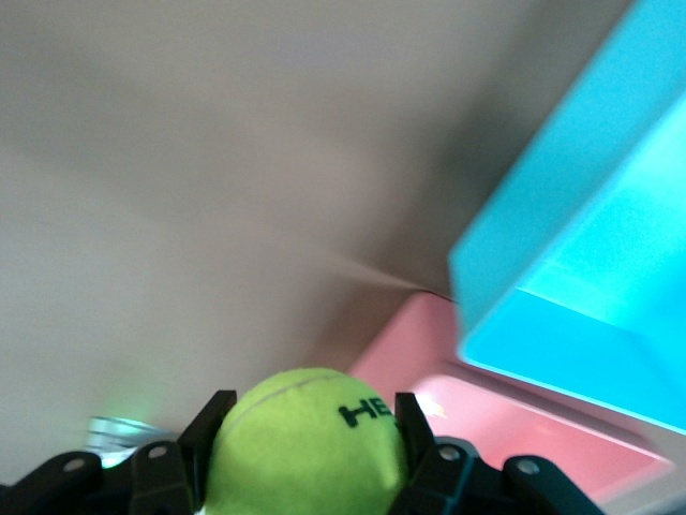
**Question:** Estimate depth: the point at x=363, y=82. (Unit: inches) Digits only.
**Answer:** 10.1

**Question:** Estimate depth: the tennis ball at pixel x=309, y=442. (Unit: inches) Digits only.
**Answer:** 4.6

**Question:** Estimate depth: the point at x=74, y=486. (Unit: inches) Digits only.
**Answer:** 3.9

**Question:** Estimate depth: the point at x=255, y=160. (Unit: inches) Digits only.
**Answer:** 11.1

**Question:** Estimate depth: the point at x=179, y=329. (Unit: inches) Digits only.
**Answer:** 14.8

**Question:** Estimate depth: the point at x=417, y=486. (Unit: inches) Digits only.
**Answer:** 3.7

